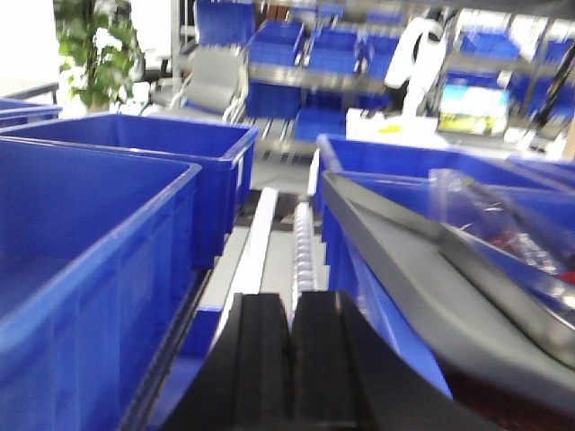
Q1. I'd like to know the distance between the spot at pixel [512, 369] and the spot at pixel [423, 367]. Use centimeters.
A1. 4.9 cm

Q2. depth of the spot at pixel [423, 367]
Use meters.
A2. 0.241 m

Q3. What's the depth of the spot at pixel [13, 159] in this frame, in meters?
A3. 0.582 m

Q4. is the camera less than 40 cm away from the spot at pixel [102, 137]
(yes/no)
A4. No

